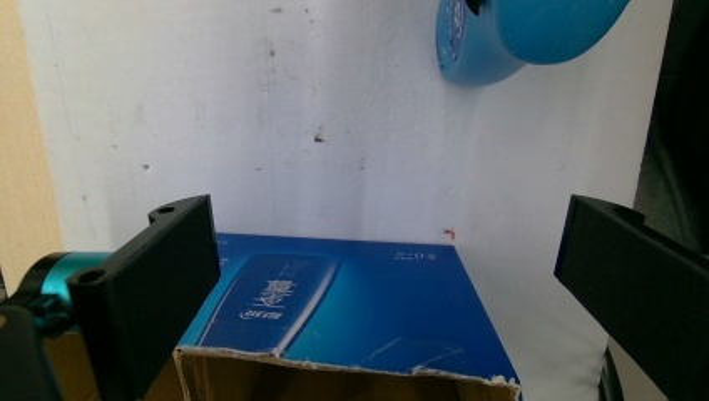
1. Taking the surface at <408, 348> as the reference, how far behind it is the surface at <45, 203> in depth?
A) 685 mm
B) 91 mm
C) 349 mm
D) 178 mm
D) 178 mm
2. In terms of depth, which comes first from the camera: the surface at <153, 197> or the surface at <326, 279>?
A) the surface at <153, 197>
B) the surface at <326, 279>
B) the surface at <326, 279>
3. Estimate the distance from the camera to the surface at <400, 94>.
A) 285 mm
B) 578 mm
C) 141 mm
A) 285 mm
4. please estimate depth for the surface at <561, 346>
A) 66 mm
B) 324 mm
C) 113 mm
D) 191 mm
B) 324 mm
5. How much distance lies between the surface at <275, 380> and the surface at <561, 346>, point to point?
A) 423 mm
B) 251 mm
B) 251 mm
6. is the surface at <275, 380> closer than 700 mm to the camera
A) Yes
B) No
A) Yes
